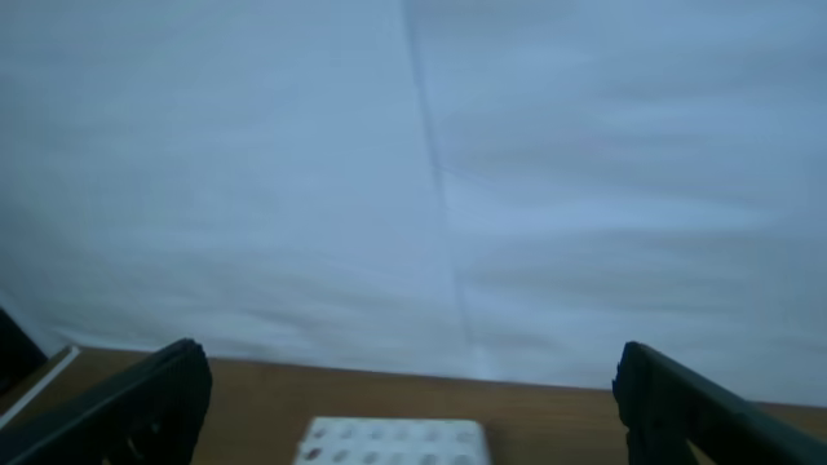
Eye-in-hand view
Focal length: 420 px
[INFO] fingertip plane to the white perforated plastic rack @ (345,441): 0.194 meters
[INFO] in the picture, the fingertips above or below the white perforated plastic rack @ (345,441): Above
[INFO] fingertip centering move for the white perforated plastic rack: Left: 0.069 meters and down: 0.299 meters
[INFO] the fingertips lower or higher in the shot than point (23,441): Higher
